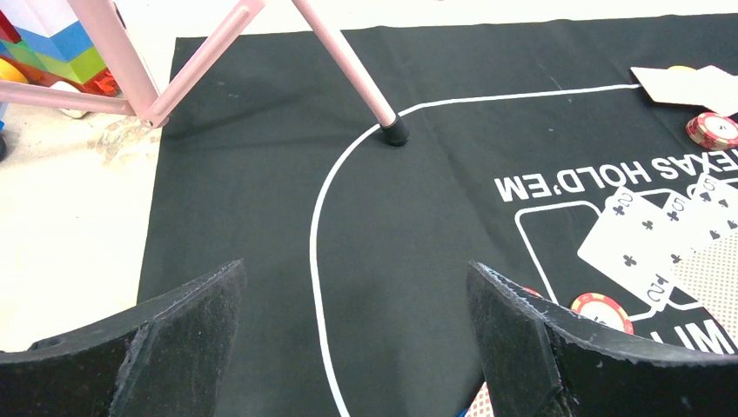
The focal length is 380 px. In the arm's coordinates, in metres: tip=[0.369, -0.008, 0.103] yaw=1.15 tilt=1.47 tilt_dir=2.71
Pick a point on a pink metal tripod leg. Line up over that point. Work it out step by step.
Pink metal tripod leg: at (332, 38)
Spot straight below the gripper: (354, 342)
Error right in the image ≈ -0.018 m
Error up in the image ≈ 0.153 m
Image right, in the arm's axes = (cos(yaw), sin(yaw)) = (cos(1.15), sin(1.15)) = (0.408, 0.913)
Image up, in the arm's axes = (-sin(yaw), cos(yaw)) = (-0.913, 0.408)
Move = error right × image right + error up × image up = -0.018 × (0.408, 0.913) + 0.153 × (-0.913, 0.408) = (-0.147, 0.046) m
Goal = tip + move = (0.369, -0.008) + (-0.147, 0.046) = (0.222, 0.038) m
Distance to move = √((-0.147)² + 0.046²) = 0.154 m
Already lined up (within 0.02 m)? 0.154 ≥ 0.02, so no
